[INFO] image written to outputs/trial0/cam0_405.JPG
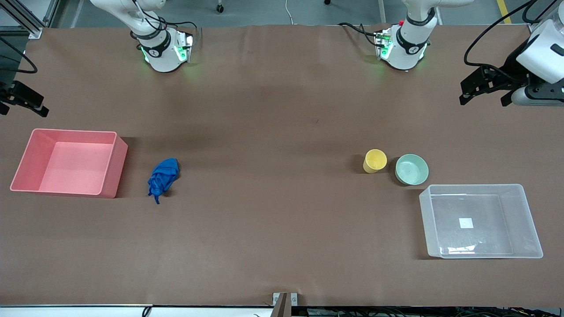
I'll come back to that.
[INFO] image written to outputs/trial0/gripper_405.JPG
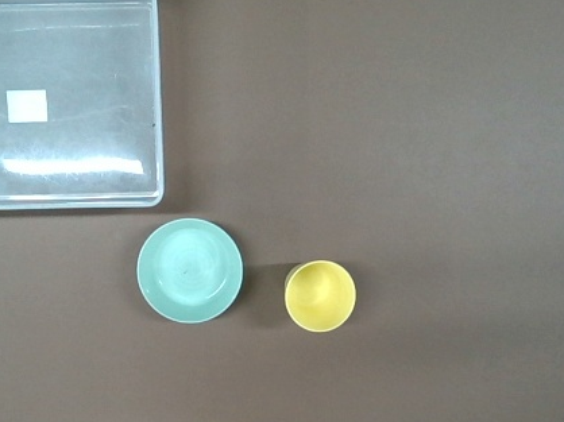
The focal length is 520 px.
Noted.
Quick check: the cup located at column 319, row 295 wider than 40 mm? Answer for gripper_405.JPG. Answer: Yes
